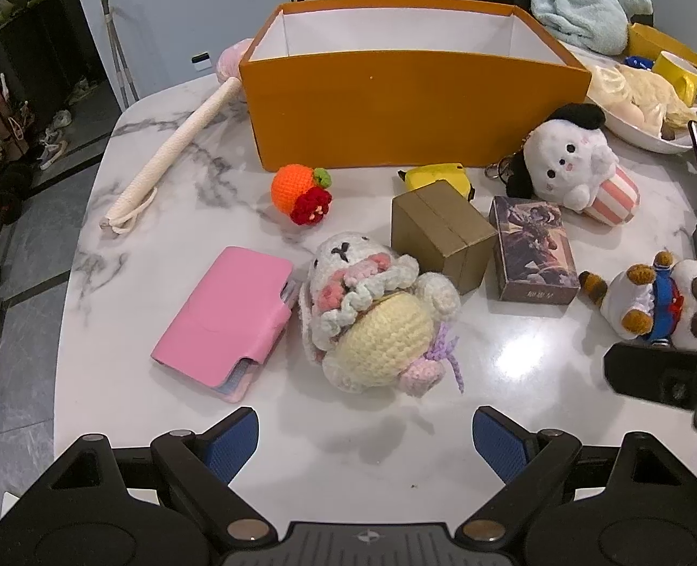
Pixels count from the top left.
Give me the range from the camera to the spot at (48, 337). [inches] No need to be exact. Write numbers in words.
forty-two inches
Please give distance of the spot at (360, 184) from the spot at (309, 360). [inches] No need to be exact. Write numbers in words.
six inches
Tell me the distance from the camera to the spot at (286, 338). [inches] No need to be exact. Write numbers in words.
ten inches
The spot at (309, 360) closer than the spot at (300, 456)? Return a boolean.
false
Estimate the true distance between the spot at (548, 291) and the spot at (466, 239). [inches] No need to be exact. Write numbers in words.
three inches
If I'm looking through this camera, how far away is the spot at (360, 184)? [inches] No need to be exact. Write numbers in words.
thirteen inches
